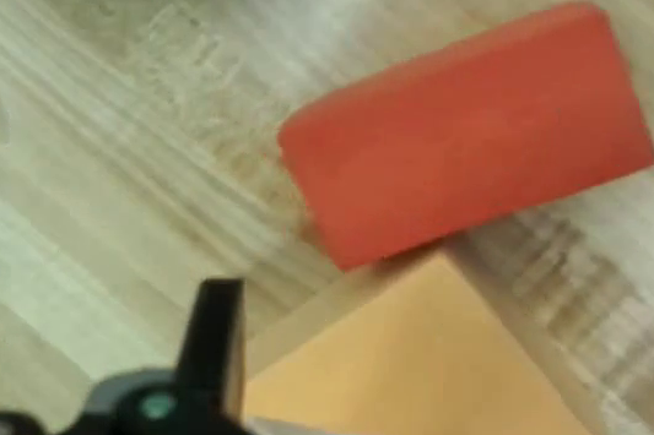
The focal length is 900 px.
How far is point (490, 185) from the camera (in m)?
0.199
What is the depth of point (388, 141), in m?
0.200
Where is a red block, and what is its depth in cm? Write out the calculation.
Location: (497, 125)
Edge pixels: (302, 192), (629, 77)
Apparent span = sqrt((629 - 302)**2 + (192 - 77)**2) = 347 px
True span ~ 7.5 cm
Depth = focal length * true span / apparent span = 900 * 7.5 / 347 = 19.5 cm
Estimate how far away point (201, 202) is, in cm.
25.1
